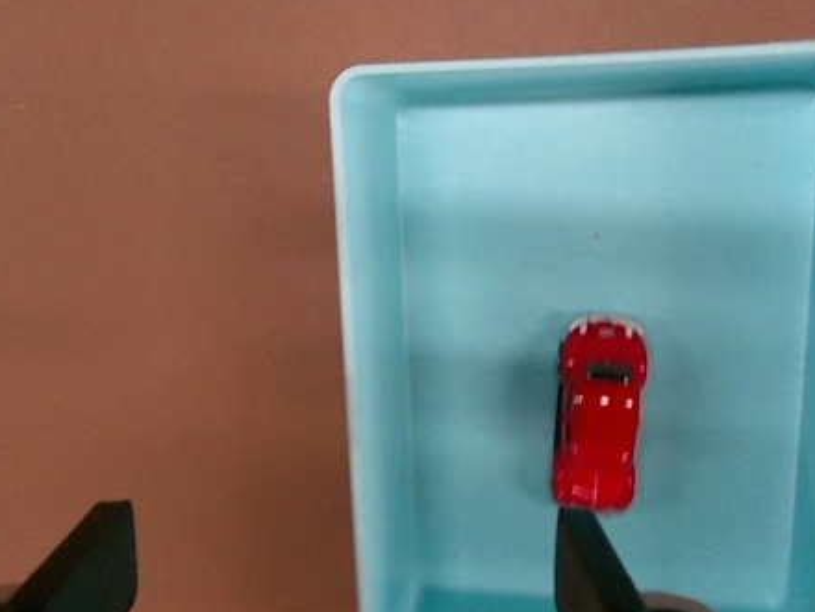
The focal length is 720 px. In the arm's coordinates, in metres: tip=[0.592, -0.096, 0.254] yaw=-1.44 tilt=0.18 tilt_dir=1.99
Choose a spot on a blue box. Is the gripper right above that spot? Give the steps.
Blue box: at (367, 373)
Where the gripper would land: (450, 296)
Gap right in the picture ≈ -0.033 m
Gap up in the picture ≈ -0.022 m
Picture right, in the arm's axes = (cos(yaw), sin(yaw)) = (cos(-1.44), sin(-1.44)) = (0.130, -0.991)
Picture up, in the arm's axes = (-sin(yaw), cos(yaw)) = (0.991, 0.130)
Move = gap right · picture right + gap up · picture up = -0.033 · (0.130, -0.991) + (-0.022) · (0.991, 0.130) = (-0.026, 0.030) m
Goal = tip + move = (0.592, -0.096) + (-0.026, 0.030) = (0.566, -0.066) m
Length of the move = √((-0.026)² + 0.030²) = 0.040 m
Lined up (within 0.02 m)? 0.040 ≥ 0.02, so no
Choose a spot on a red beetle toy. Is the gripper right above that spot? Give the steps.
Red beetle toy: at (602, 436)
Where the gripper would land: (450, 296)
Gap right in the picture ≈ 0.082 m
Gap up in the picture ≈ -0.063 m
Picture right, in the arm's axes = (cos(yaw), sin(yaw)) = (cos(-1.44), sin(-1.44)) = (0.130, -0.991)
Picture up, in the arm's axes = (-sin(yaw), cos(yaw)) = (0.991, 0.130)
Move = gap right · picture right + gap up · picture up = 0.082 · (0.130, -0.991) + (-0.063) · (0.991, 0.130) = (-0.052, -0.089) m
Goal = tip + move = (0.592, -0.096) + (-0.052, -0.089) = (0.540, -0.185) m
Length of the move = √((-0.052)² + (-0.089)²) = 0.103 m
Lined up (within 0.02 m)? 0.103 ≥ 0.02, so no
